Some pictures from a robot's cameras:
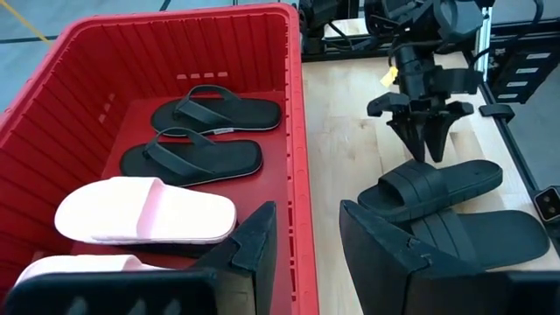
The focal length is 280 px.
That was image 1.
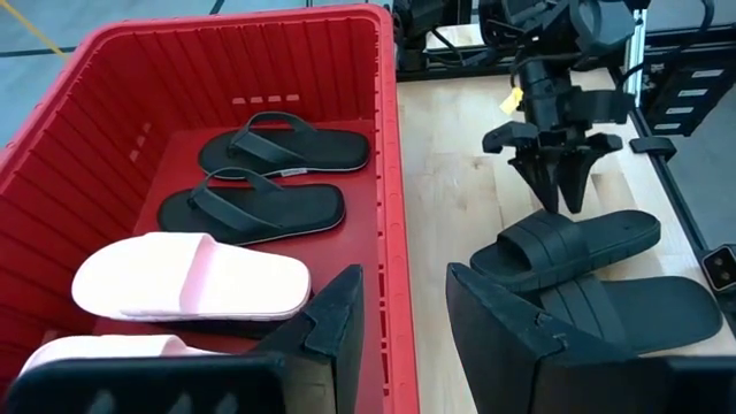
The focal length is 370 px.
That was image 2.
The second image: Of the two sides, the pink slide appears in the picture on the left.
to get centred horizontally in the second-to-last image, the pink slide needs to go right.
